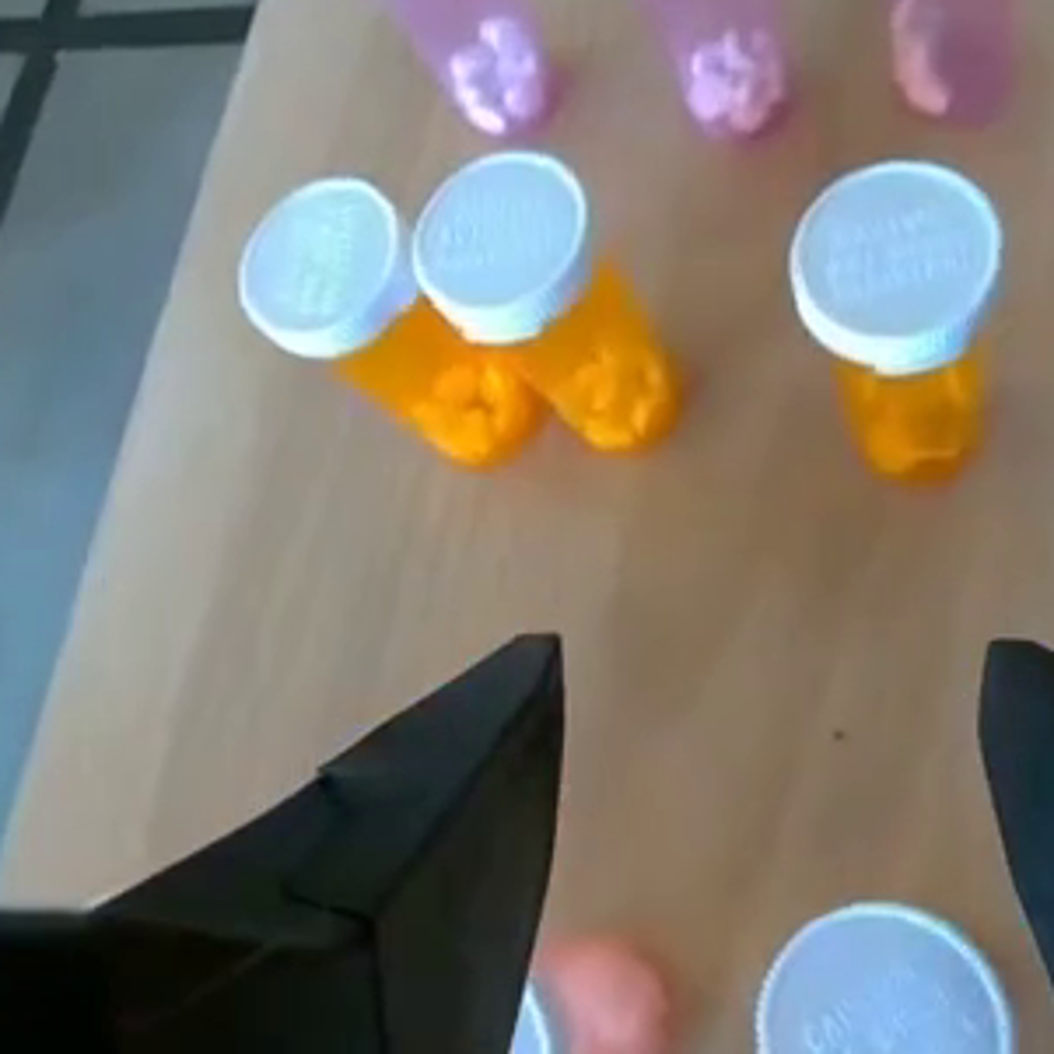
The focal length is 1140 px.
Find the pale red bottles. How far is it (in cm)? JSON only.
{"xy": [884, 1006], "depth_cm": 11.6}
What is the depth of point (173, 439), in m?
0.23
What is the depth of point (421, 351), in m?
0.18
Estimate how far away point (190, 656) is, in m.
0.22
